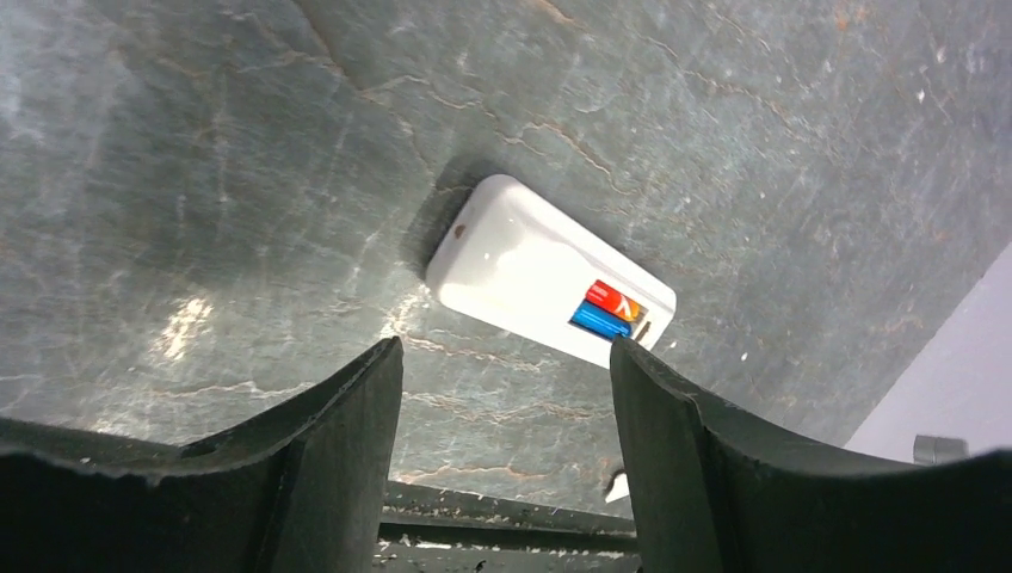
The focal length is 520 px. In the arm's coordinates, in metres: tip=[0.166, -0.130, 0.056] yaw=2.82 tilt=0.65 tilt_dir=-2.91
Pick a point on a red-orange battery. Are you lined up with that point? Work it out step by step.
Red-orange battery: at (605, 297)
Spot straight below the gripper: (453, 301)
Error right in the picture: about 0.068 m
Error up in the picture: about -0.022 m
Picture right, in the arm's axes = (cos(yaw), sin(yaw)) = (cos(2.82), sin(2.82)) = (-0.949, 0.316)
Picture up, in the arm's axes = (-sin(yaw), cos(yaw)) = (-0.316, -0.949)
Move = error right * picture right + error up * picture up = 0.068 * (-0.949, 0.316) + (-0.022) * (-0.316, -0.949) = (-0.058, 0.042) m
New position = tip + move = (0.166, -0.130) + (-0.058, 0.042) = (0.108, -0.088) m
Distance to move = sqrt((-0.058)^2 + 0.042^2) = 0.072 m
Lined up (within 0.02 m)? 0.072 >= 0.02, so no
